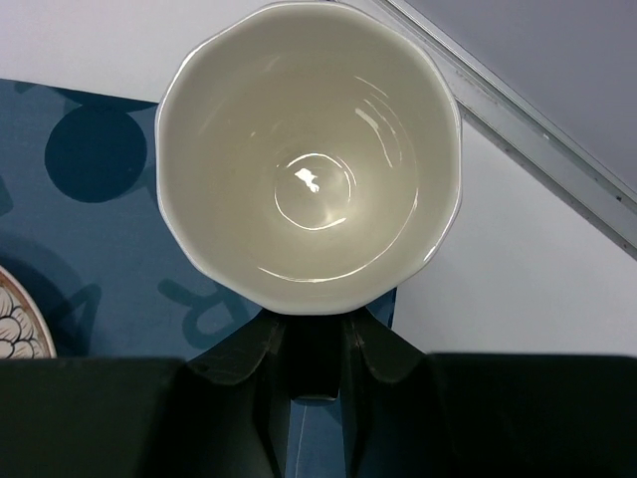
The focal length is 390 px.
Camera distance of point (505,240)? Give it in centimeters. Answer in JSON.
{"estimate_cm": 27.9}

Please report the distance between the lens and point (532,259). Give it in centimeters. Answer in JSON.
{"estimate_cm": 27.8}

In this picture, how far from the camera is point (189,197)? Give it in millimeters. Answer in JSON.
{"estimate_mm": 110}

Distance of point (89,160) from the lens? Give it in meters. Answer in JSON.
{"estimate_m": 0.275}

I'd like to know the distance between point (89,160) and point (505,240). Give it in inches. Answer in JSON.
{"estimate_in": 11.9}

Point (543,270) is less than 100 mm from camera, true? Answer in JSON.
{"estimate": false}

